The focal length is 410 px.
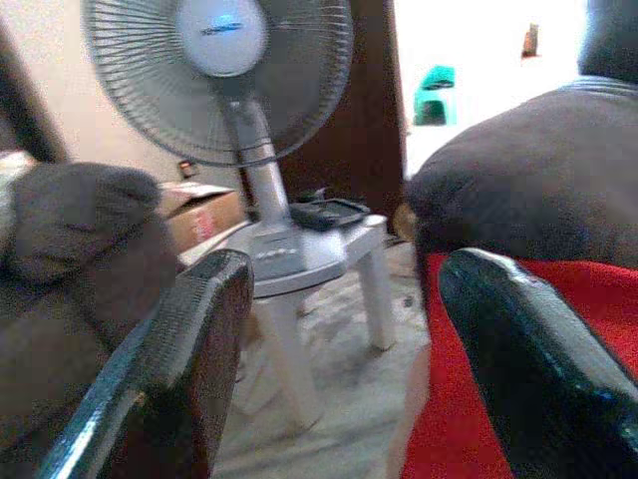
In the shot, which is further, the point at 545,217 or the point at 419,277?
the point at 419,277

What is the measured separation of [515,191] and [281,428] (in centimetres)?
69.0

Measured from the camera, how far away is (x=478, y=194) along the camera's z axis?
0.432 metres

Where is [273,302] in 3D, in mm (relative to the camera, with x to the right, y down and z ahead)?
(-82, 115, 699)

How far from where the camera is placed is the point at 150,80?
54.3 centimetres

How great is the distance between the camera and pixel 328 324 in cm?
109.7

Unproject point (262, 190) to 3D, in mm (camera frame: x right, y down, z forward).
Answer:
(-112, -91, 776)

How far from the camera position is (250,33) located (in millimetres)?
491

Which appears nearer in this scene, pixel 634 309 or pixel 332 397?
pixel 634 309

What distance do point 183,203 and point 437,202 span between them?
0.680m

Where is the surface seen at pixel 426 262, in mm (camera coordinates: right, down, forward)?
(139, 34, 525)

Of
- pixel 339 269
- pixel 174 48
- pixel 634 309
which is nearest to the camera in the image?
pixel 634 309

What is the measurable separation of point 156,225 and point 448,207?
0.615 meters

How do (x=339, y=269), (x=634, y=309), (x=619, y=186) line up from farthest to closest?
1. (x=339, y=269)
2. (x=619, y=186)
3. (x=634, y=309)

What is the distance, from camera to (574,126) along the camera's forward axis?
0.496 metres

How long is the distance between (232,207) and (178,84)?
489 millimetres

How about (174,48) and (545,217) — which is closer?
(545,217)

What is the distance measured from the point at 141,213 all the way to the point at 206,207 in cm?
19.2

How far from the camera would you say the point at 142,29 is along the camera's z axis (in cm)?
52.8

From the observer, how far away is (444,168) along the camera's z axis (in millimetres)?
467

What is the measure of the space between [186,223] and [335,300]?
1.610 ft

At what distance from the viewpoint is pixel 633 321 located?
1.159ft

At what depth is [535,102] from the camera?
0.628 metres
